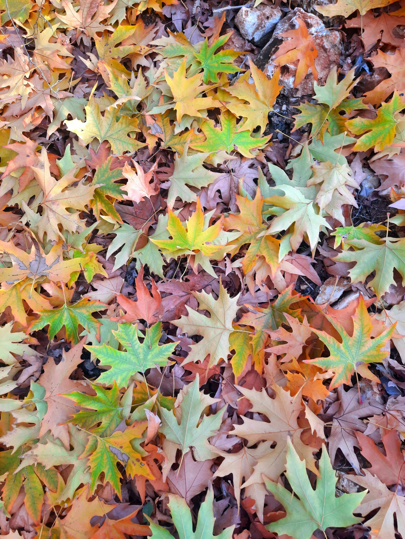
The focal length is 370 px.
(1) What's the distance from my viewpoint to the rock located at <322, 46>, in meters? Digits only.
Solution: 0.773
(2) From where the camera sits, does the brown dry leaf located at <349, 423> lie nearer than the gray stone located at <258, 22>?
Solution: yes
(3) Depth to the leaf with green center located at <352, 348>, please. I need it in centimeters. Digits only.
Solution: 60.9
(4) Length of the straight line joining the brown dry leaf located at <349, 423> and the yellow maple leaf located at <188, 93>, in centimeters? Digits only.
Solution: 68.8
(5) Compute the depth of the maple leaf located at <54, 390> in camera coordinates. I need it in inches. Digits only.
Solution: 27.2
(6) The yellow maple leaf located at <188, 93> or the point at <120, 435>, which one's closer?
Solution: point at <120, 435>
